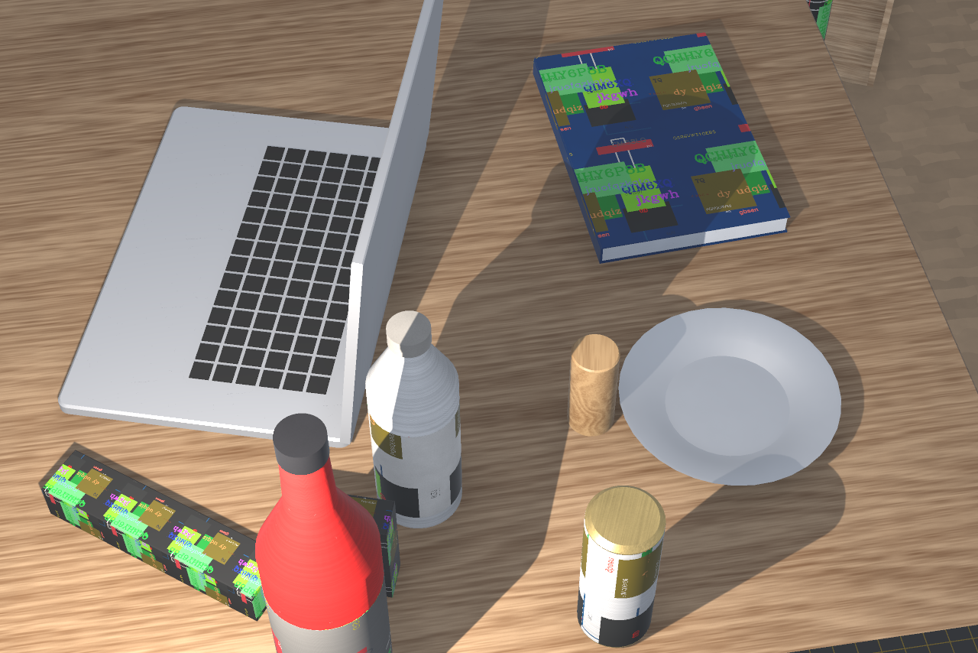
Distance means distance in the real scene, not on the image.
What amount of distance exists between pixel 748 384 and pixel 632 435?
0.106m

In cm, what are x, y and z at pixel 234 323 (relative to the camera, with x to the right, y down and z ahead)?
(-20.7, -0.2, 130.2)

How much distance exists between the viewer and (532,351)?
1300mm

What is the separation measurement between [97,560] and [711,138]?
25.35 inches

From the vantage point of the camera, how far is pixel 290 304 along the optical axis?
1.315 metres

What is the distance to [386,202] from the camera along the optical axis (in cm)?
114.8

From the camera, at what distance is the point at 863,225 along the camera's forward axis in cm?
138.6

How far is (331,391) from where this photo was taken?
1259 millimetres

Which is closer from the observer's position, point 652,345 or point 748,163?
point 652,345

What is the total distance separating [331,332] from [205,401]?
0.117 meters

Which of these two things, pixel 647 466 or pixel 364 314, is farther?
pixel 647 466

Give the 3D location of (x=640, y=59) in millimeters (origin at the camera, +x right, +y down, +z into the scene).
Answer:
(142, -249, 1494)

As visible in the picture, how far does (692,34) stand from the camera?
151.5cm

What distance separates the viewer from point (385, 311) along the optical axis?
52.23 inches

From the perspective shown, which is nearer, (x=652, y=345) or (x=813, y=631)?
(x=813, y=631)

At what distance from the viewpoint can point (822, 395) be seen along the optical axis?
125.2cm

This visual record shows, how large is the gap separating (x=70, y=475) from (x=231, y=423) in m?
0.129
